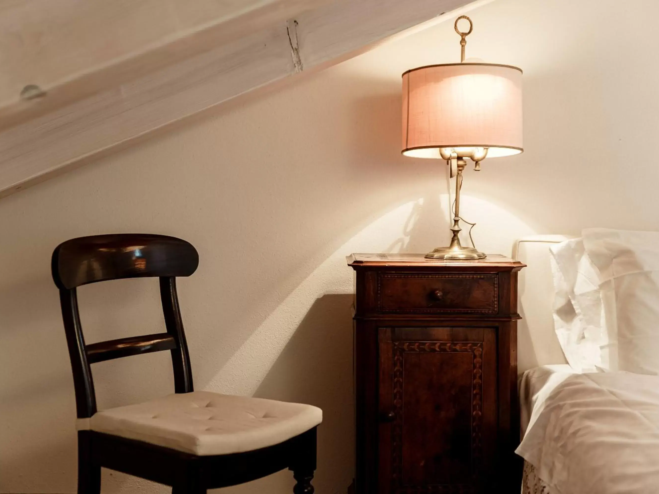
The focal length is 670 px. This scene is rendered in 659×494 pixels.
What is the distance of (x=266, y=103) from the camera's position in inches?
84.6

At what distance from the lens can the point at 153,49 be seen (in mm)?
1251

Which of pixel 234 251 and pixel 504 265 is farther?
pixel 234 251

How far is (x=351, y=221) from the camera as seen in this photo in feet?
7.14

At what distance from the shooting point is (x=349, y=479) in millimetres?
2193

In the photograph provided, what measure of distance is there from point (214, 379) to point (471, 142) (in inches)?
43.0

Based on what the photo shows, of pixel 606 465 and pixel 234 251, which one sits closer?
pixel 606 465

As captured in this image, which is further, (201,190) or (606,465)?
(201,190)

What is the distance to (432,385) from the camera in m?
1.78

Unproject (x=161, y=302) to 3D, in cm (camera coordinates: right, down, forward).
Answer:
(-52, 17, 207)

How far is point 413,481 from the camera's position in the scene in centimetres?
178

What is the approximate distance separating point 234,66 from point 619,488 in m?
1.27

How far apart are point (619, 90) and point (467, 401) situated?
1.15m

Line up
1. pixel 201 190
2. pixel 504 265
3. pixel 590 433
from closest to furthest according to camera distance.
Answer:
pixel 590 433 < pixel 504 265 < pixel 201 190

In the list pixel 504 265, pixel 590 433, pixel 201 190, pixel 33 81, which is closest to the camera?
pixel 33 81

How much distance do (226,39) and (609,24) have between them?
4.32 ft

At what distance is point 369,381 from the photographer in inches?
69.9

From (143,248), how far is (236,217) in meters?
0.45

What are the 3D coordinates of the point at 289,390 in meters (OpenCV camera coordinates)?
(-0.13, 0.47, 2.18)

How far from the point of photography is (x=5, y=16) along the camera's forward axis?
40.0 inches

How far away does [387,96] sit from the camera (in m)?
2.17

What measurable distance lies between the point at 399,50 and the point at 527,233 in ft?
2.37

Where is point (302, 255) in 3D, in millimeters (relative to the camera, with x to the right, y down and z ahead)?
(-87, 26, 2169)
